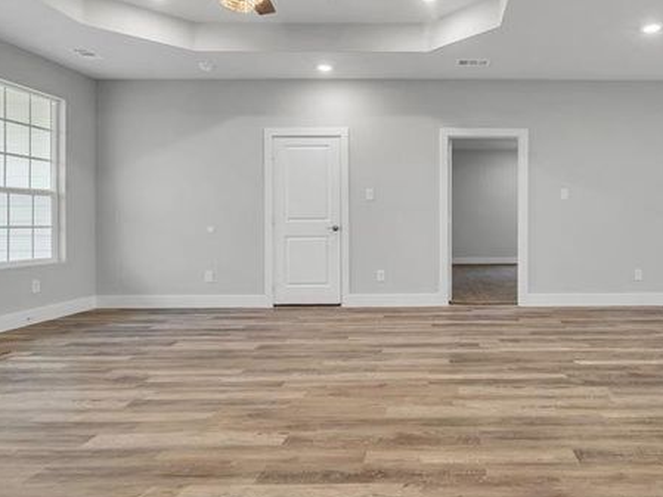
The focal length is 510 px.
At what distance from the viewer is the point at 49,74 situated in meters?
5.87

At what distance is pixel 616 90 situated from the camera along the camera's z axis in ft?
17.2

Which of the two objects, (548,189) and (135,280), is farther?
(135,280)

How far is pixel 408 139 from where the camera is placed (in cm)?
575

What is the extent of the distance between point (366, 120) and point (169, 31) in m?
2.09

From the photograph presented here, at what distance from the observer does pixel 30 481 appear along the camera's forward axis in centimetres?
230

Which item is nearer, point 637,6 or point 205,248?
point 637,6

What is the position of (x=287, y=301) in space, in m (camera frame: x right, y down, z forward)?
(-0.41, 0.60, 6.19)

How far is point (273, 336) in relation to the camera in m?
4.68

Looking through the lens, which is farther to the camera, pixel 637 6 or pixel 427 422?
pixel 637 6

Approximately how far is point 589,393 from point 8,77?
5.65 meters

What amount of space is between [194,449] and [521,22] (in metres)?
3.73

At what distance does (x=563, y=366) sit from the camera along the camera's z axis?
3.22 m

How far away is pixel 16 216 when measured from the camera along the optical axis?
570 centimetres

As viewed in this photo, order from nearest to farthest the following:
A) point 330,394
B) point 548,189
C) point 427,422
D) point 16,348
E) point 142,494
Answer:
point 142,494, point 427,422, point 330,394, point 16,348, point 548,189

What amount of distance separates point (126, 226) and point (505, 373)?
488 centimetres

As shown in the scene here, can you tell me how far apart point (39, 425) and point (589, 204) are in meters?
5.22

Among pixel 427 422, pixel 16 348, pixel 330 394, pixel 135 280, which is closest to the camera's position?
pixel 427 422

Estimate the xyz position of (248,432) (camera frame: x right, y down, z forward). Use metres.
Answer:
(-0.34, 0.86, 2.57)

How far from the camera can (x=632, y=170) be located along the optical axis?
524cm

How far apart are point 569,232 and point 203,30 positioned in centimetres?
440

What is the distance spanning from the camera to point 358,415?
8.76 feet

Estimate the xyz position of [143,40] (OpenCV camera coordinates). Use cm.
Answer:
(-159, -190, 503)
